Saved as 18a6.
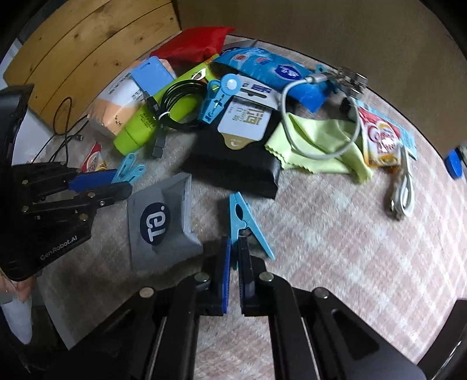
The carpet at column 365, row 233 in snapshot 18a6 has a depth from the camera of 11.4 cm.
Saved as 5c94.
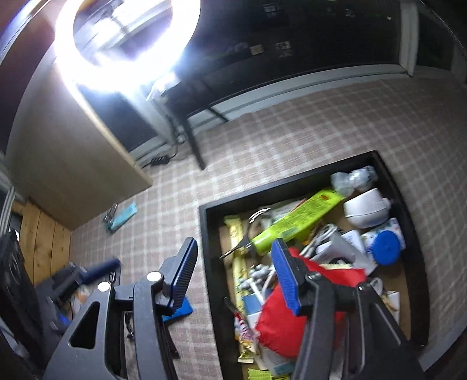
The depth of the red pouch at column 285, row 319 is 14.9 cm.
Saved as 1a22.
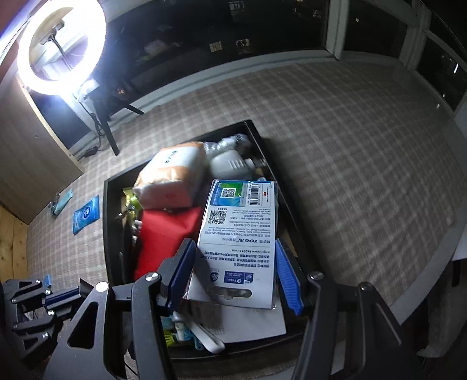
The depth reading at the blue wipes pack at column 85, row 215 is 33.3 cm.
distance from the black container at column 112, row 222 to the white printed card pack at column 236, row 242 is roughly 28.3 cm
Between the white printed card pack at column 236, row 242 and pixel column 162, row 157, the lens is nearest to the white printed card pack at column 236, row 242.
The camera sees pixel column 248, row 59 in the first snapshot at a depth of 14.7 cm.
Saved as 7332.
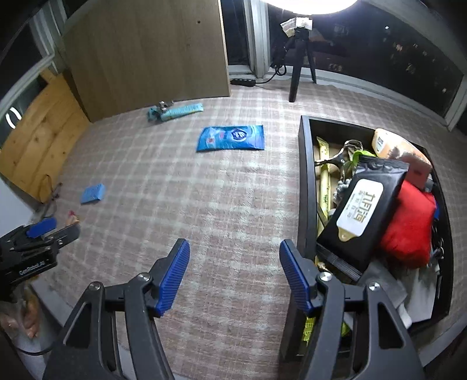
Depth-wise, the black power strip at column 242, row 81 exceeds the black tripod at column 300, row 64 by 10.5 cm.
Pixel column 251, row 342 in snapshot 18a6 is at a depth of 10.5 cm.
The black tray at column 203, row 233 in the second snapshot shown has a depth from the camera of 26.8 cm.
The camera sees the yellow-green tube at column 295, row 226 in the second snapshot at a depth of 23.1 cm.
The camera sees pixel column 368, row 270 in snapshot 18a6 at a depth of 10.5 cm.
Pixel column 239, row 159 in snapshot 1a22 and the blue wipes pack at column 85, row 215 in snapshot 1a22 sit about 39.4 cm from each other.
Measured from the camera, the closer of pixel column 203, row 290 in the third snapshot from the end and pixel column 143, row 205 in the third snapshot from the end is pixel column 203, row 290 in the third snapshot from the end.
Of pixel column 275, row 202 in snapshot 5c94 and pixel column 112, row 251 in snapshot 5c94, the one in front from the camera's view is pixel column 275, row 202 in snapshot 5c94.
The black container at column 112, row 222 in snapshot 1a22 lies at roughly 28.1 cm from the camera.
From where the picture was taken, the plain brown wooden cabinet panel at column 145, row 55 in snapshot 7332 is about 31.7 cm away.
